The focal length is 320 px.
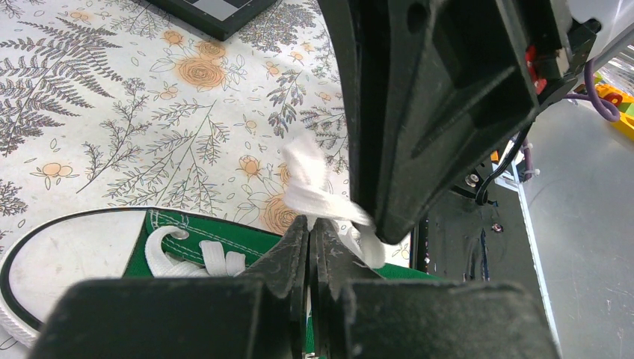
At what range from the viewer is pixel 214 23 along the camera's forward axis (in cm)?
33.4

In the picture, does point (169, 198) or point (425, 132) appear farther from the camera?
point (169, 198)

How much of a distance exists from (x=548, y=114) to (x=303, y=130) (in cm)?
44.3

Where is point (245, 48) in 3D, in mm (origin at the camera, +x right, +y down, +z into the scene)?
(-82, -150, 357)

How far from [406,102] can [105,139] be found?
23.1 centimetres

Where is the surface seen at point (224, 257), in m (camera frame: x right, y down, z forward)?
(-0.049, 0.039, 0.166)

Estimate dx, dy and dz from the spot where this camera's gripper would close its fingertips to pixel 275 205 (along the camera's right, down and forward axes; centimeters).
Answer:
(-3.2, -0.1, 10.7)

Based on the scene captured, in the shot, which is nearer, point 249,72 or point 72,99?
point 72,99

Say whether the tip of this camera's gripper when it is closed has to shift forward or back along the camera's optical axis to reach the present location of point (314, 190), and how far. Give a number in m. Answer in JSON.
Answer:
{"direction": "back", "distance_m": 0.032}

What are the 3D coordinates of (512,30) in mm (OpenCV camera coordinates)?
(64, -50, 105)

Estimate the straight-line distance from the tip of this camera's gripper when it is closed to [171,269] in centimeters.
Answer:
7.5

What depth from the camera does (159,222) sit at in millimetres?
181

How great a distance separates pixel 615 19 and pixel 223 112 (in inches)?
13.05

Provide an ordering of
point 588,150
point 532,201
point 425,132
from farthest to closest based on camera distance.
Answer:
point 588,150 → point 532,201 → point 425,132

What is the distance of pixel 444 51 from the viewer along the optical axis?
0.11 m

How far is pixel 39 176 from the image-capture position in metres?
0.21

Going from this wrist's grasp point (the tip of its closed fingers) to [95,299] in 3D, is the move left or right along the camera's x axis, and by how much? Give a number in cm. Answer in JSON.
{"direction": "left", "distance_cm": 2.0}

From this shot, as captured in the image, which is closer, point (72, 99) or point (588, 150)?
point (72, 99)

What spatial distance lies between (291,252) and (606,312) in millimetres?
372

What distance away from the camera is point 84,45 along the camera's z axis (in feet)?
0.93

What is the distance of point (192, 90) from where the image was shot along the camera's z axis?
0.969ft

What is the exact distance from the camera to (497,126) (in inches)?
4.99

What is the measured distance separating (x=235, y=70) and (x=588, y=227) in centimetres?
44.2

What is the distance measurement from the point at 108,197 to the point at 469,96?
225mm

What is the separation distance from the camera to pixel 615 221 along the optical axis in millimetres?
405

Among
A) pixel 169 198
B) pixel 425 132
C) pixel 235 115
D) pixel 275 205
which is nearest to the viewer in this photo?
pixel 425 132

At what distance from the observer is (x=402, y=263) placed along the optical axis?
26.7cm
